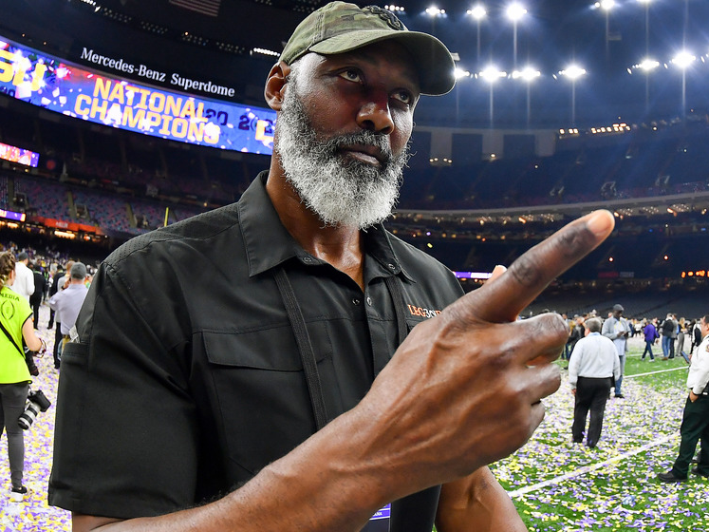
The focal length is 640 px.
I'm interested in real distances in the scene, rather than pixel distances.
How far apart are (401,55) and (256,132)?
47.6m

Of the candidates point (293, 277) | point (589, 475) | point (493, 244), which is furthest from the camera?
point (493, 244)

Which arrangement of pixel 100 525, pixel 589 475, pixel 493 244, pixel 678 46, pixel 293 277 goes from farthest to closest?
pixel 493 244 → pixel 678 46 → pixel 589 475 → pixel 293 277 → pixel 100 525

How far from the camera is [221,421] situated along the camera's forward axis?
1203 mm

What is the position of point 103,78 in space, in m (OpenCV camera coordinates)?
(-16.90, -12.64, 42.75)

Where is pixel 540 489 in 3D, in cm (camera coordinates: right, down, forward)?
(240, 288, 828)

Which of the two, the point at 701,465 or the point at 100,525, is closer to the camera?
the point at 100,525

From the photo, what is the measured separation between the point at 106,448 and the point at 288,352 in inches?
15.1

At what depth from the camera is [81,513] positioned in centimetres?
111

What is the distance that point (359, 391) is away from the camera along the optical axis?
1.39 m

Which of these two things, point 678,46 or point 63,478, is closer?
point 63,478

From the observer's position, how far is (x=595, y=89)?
5455 cm

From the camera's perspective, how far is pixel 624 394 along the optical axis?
16.9 m

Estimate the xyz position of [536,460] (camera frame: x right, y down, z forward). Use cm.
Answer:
(280, 298, 986)

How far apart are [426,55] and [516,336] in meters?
0.97

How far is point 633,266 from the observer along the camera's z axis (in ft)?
167

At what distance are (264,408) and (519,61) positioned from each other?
5273 cm

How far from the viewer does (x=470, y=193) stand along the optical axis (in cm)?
5744

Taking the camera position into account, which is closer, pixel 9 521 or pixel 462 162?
pixel 9 521

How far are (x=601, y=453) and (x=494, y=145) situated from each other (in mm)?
49496

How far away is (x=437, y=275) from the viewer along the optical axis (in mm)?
1935

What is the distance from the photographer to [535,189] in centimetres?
5597

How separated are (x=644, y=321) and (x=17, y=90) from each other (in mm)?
40514
